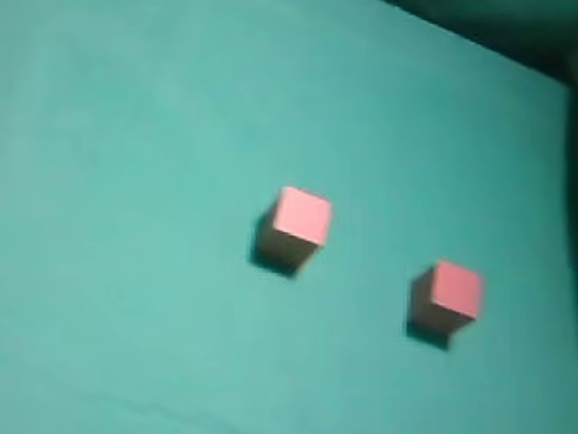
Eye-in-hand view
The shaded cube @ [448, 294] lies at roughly 0.483 m from the camera.
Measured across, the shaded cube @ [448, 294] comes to 0.041 m.
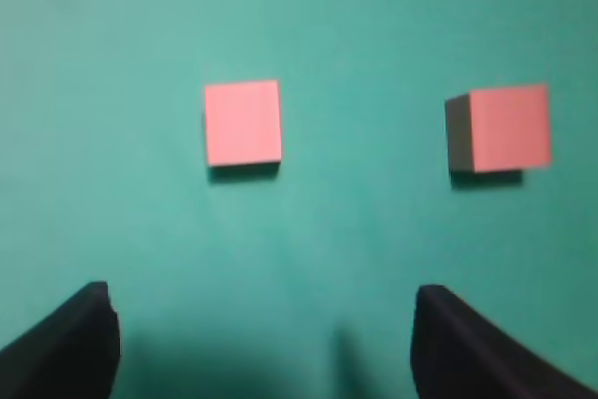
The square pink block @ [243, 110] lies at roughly 0.213 m from the camera.
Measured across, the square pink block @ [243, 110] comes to 0.030 m.
